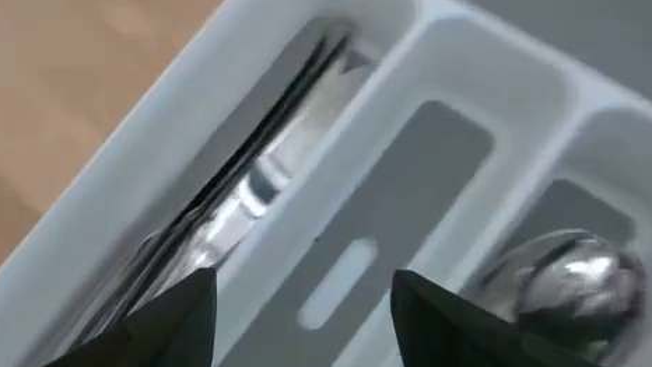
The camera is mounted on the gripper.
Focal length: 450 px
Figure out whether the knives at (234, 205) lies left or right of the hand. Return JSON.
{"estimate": "left"}
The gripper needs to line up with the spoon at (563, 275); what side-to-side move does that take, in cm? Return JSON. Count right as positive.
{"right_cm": 8.2}
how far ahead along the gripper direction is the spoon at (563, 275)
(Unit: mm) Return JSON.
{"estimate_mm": 28}
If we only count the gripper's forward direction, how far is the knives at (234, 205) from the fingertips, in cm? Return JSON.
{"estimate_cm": 8.2}
